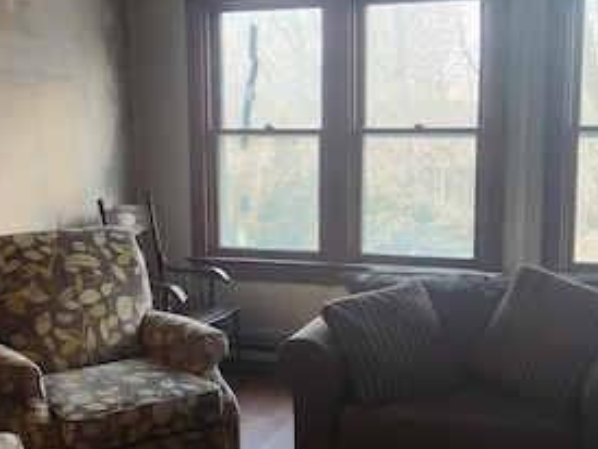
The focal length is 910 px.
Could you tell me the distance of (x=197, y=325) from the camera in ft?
12.1

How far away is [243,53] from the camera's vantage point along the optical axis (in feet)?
17.2

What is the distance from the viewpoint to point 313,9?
5043mm

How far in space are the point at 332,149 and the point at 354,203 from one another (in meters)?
0.32

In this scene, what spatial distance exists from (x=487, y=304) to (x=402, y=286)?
1.10 ft

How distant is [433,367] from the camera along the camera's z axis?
131 inches

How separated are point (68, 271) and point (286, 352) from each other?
1.12m

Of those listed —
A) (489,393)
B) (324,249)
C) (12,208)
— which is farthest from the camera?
(324,249)

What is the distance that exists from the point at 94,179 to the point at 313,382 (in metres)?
2.28

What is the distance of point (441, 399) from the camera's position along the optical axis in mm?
3215

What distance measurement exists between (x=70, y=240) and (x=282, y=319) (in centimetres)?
165

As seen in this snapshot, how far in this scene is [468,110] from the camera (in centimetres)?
486

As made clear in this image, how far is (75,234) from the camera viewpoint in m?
3.98

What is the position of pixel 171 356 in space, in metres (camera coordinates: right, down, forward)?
(-0.52, 0.54, 3.67)

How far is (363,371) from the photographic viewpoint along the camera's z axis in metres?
3.21

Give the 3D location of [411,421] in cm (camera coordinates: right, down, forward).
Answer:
(38, 67, 310)

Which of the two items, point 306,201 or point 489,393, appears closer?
point 489,393

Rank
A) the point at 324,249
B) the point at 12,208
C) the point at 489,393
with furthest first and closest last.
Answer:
the point at 324,249, the point at 12,208, the point at 489,393

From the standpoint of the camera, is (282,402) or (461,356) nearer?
(461,356)

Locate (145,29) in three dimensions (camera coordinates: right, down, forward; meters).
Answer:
(-0.90, -1.13, 5.31)

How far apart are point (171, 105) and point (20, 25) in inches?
46.6

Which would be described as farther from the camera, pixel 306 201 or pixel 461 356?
pixel 306 201

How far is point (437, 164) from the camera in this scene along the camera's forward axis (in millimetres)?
4941
